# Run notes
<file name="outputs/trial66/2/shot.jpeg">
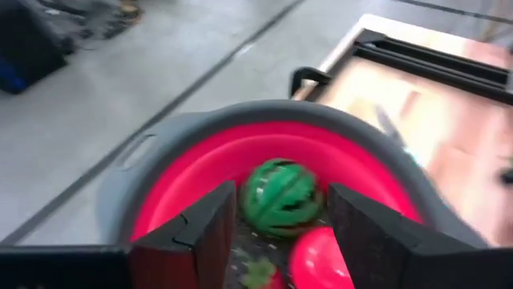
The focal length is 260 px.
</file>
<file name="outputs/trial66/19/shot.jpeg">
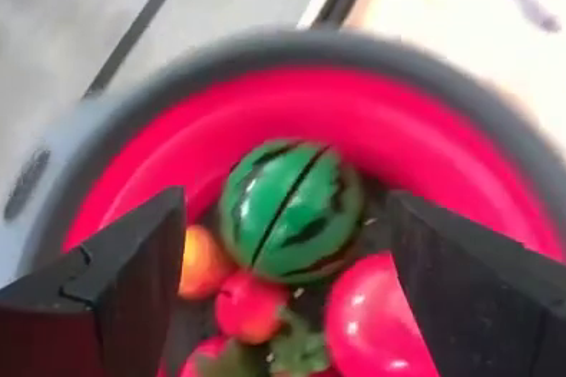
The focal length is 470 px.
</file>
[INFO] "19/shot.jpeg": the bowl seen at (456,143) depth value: 17 centimetres
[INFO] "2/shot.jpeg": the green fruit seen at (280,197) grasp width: 6 centimetres
